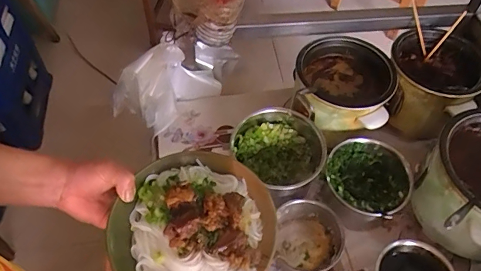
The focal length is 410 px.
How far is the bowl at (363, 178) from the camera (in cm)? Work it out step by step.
Endpoints: (324, 176), (413, 176)
Physical size ~ 17.2 cm
Size in pixels = 413 - 324 = 89 px
Depth = focal length * physical size / size in pixels = 410 * 17.2 / 89 = 79.2 cm
